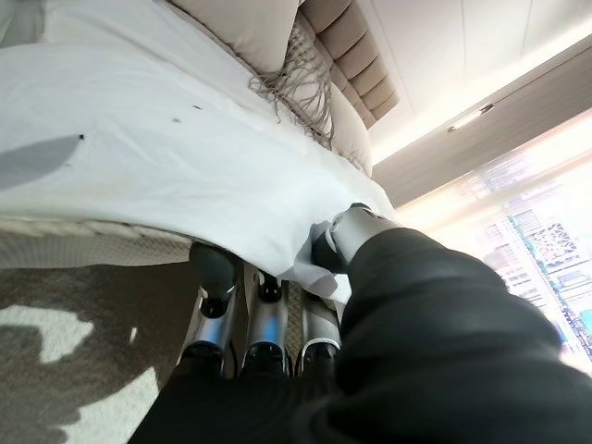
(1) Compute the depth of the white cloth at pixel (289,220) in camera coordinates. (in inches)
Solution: 4.3 inches
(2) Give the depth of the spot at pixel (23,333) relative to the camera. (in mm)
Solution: 173 millimeters
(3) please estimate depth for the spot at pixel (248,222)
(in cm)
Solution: 9.9 centimeters
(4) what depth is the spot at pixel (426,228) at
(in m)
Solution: 2.140 meters
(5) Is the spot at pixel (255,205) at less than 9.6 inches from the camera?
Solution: yes
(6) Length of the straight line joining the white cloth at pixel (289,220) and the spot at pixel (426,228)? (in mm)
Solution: 2261 millimeters
